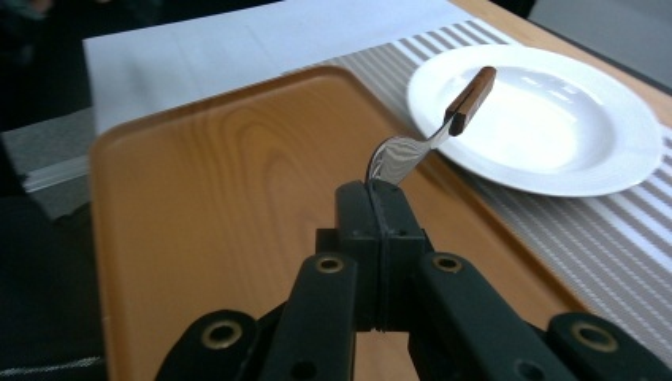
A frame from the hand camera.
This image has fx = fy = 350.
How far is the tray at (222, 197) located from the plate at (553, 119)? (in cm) 31.4cm
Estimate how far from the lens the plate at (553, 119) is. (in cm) 32.9cm
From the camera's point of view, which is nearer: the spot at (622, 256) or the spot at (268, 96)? The spot at (622, 256)
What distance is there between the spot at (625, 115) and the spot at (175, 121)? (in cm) 42.0cm
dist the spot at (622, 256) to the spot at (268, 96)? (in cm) 33.3cm
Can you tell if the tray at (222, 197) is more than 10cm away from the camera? Yes
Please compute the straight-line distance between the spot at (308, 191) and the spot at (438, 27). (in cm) 32.6cm
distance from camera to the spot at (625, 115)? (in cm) 30.9cm
